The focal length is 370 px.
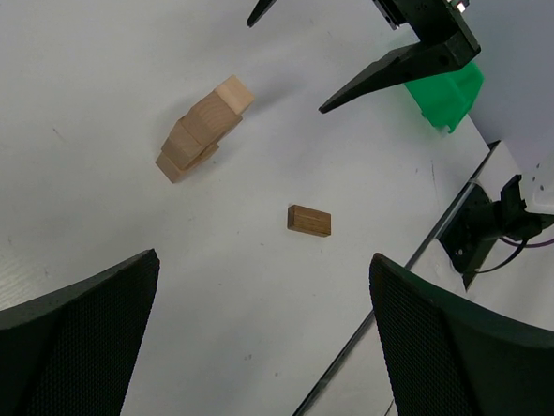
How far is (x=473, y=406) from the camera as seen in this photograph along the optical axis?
69mm

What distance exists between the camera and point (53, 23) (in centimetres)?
38.2

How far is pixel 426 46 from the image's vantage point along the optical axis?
23.8cm

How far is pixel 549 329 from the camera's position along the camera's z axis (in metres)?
0.739

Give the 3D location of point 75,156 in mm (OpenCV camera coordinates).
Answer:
(-197, -50, 357)

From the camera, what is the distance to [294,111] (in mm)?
528

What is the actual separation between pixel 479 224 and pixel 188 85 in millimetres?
522

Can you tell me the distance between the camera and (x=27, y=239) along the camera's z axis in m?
0.318

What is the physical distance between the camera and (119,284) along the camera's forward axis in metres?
0.115

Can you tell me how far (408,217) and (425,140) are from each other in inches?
6.95

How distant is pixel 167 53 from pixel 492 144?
74.2cm

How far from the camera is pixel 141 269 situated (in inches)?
5.20

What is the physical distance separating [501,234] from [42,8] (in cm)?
70.5

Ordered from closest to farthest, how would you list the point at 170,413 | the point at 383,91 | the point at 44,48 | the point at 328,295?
1. the point at 170,413
2. the point at 44,48
3. the point at 328,295
4. the point at 383,91

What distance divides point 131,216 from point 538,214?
0.559m

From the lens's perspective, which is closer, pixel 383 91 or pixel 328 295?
pixel 328 295

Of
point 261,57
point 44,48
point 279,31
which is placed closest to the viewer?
point 44,48

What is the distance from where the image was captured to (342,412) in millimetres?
427

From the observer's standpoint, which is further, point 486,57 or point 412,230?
point 486,57

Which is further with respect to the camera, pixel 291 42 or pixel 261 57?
pixel 291 42

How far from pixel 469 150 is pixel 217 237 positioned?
0.596 meters

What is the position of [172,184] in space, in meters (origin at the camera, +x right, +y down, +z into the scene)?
(-0.115, -0.025, 0.401)

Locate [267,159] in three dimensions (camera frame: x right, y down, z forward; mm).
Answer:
(-12, -63, 479)
